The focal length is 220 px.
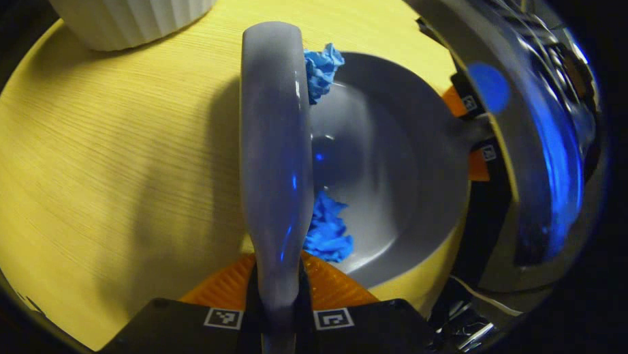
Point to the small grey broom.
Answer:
[274,146]

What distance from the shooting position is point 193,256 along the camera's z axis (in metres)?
0.150

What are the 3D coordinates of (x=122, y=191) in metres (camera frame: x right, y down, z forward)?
(-0.161, 0.020, 0.132)

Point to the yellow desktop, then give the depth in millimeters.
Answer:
[117, 166], 131 millimeters

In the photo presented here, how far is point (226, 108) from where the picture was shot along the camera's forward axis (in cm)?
17.0

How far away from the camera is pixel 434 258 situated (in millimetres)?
233

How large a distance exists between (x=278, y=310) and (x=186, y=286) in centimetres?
11.8

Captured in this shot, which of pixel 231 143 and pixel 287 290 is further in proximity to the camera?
pixel 231 143

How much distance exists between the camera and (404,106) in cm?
19.9

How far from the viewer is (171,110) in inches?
6.05

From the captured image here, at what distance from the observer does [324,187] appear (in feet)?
0.610

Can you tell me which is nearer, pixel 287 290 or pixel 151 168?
pixel 287 290

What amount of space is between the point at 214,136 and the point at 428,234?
0.710 ft

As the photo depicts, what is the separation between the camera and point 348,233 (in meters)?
0.190

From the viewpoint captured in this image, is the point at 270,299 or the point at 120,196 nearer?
the point at 270,299

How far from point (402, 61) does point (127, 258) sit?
406mm

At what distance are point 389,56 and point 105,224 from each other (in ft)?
1.264

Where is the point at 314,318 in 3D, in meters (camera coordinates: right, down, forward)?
(0.003, 0.059, 0.064)

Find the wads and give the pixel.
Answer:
[321,71]

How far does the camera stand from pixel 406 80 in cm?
17.6
